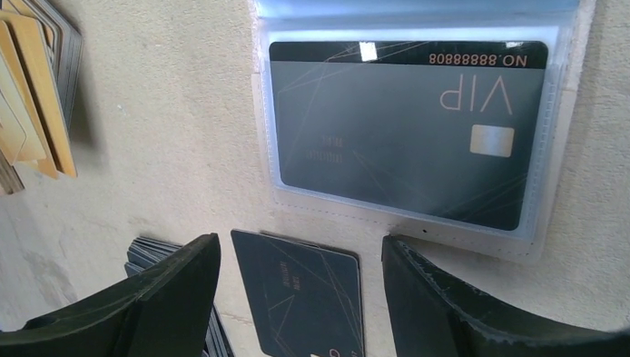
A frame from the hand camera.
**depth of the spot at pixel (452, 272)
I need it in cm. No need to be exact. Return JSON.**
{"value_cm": 14}

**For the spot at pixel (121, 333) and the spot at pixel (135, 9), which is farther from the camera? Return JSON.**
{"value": "spot at pixel (135, 9)"}

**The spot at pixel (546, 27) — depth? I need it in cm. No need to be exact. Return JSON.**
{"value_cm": 9}

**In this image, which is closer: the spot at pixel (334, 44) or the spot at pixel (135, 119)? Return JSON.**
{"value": "spot at pixel (334, 44)"}

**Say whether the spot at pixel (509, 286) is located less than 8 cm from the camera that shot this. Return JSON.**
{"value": false}

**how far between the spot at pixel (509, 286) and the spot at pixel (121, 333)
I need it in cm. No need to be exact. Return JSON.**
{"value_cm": 12}

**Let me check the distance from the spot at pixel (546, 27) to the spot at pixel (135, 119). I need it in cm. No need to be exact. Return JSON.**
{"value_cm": 19}

